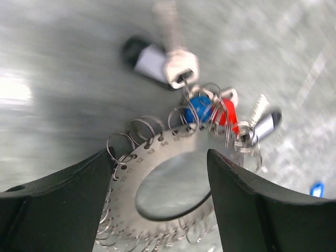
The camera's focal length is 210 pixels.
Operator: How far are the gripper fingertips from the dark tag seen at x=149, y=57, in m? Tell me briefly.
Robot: About 0.065 m straight-line.
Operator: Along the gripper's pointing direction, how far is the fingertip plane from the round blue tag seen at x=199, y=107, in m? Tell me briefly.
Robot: It's 0.029 m.
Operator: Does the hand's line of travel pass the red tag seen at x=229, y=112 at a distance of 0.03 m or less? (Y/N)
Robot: N.
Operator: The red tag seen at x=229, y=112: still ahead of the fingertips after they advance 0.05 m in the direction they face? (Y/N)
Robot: N.
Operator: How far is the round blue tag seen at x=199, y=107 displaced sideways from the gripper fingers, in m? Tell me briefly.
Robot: 0.030 m to the right, roughly.
